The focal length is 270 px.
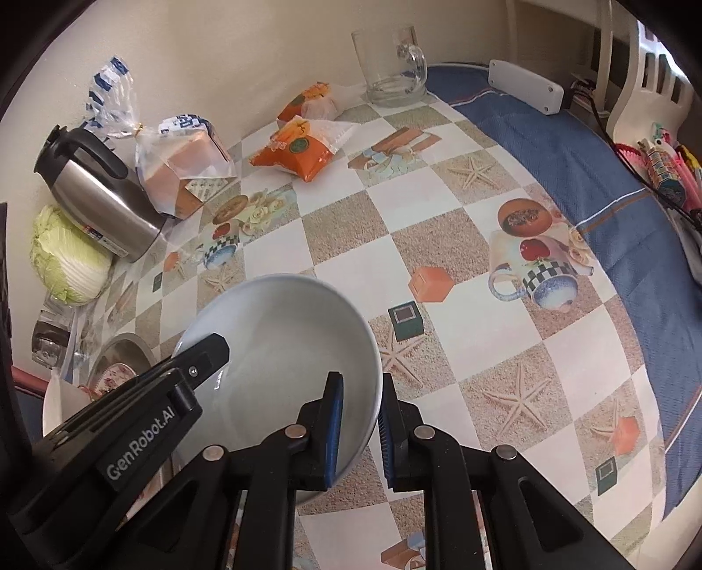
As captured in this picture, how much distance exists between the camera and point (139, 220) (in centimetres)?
29.2

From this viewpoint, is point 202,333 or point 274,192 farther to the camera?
point 274,192

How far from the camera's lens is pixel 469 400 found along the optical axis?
0.15m

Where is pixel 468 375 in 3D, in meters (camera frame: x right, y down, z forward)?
(0.069, 0.041, 0.153)

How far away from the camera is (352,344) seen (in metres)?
0.13

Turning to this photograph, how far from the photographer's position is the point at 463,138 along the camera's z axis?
0.732ft

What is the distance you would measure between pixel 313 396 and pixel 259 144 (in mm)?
363

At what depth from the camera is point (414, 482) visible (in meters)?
0.07

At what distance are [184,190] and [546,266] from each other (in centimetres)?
38.6

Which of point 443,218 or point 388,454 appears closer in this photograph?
point 388,454

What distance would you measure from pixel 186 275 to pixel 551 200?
0.38 m

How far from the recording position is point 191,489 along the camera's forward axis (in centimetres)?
5.1

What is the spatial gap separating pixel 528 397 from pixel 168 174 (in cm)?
39.8

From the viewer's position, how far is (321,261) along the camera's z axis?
0.21 metres

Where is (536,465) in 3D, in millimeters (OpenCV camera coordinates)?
(112, 97, 119)

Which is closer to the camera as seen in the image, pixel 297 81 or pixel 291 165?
pixel 291 165

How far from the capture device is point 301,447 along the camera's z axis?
0.07 metres
